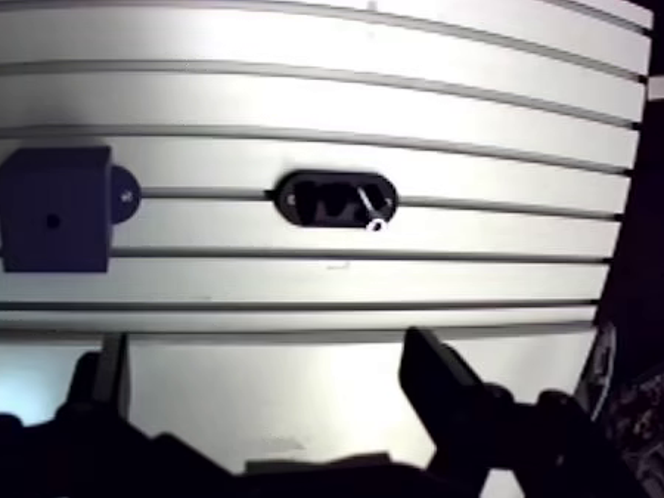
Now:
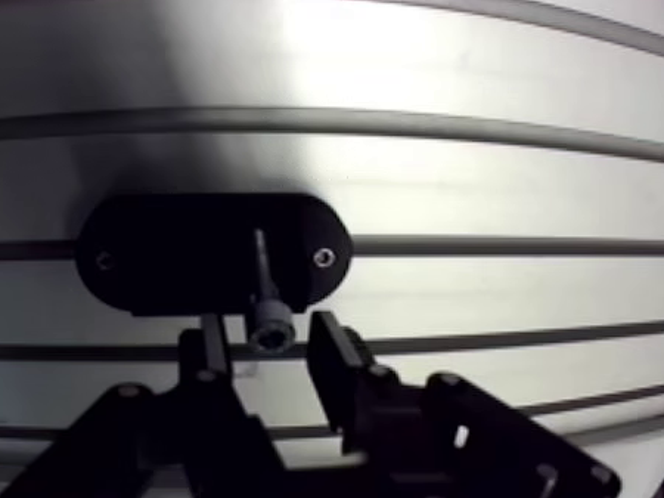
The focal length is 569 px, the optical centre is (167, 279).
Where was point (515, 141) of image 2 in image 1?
[472, 153]
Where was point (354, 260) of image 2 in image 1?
[399, 207]
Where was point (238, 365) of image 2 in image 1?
[339, 262]
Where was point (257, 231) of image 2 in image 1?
[360, 190]
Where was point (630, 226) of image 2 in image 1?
[536, 198]
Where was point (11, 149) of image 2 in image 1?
[250, 143]
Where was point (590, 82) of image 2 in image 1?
[510, 124]
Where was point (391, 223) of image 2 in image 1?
[415, 190]
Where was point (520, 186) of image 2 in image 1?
[474, 175]
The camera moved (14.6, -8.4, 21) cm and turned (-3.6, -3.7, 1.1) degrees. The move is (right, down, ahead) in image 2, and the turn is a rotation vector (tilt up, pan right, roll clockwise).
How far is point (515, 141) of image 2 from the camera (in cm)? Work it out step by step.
Match in image 1: (472, 153)
Lens distortion: too large to triangulate
Depth by eye: about 19.5 cm
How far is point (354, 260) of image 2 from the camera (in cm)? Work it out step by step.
Match in image 1: (399, 207)
Lens distortion: too large to triangulate
Depth by eye: about 21.9 cm
